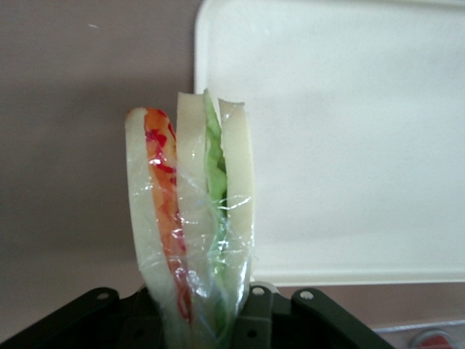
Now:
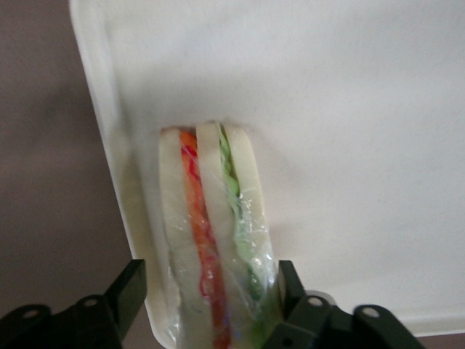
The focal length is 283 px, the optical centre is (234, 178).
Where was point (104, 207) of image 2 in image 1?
hidden
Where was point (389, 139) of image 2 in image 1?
[381, 135]
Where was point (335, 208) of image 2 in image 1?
[338, 181]
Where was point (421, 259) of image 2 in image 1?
[391, 227]
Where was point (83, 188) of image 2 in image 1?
hidden
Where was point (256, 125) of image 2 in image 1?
[295, 114]
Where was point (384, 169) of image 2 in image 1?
[375, 157]
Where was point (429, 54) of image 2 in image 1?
[413, 82]
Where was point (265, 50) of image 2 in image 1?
[311, 64]
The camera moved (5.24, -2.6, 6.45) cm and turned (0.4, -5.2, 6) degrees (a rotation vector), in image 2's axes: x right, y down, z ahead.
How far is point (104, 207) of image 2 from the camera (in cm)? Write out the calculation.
In image 1: hidden, so can't triangulate
Depth ≈ 17.8 cm
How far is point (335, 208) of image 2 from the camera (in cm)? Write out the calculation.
In image 1: (338, 181)
Lens distortion: small
With the camera's turn undone = (338, 181) rotated by (-0.4, 5.2, -6) degrees = (368, 170)
Shift in y = 170 − 208 = -38 px
Pixels from centre = 170 − 178 = -8 px
Depth = (focal length × move down − pixels from centre × move ahead) ÷ shift = (283 × (-2.6) − (-8) × 6.45) ÷ (-38) = (-735.8 − (-51.6)) ÷ (-38) = -684.2 ÷ (-38) = 18.0 cm
